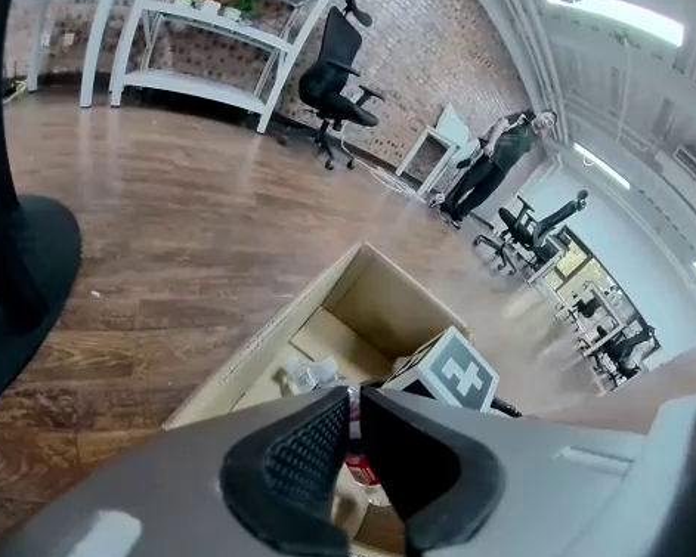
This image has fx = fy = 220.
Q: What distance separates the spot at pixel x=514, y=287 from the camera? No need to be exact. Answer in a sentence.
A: Looking through the camera, the spot at pixel x=514, y=287 is about 202 cm away.
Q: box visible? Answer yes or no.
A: Yes.
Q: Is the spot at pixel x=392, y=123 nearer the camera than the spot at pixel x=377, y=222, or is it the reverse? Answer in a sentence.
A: Depth-wise, of the spot at pixel x=392, y=123 and the spot at pixel x=377, y=222, the nearer is the spot at pixel x=377, y=222.
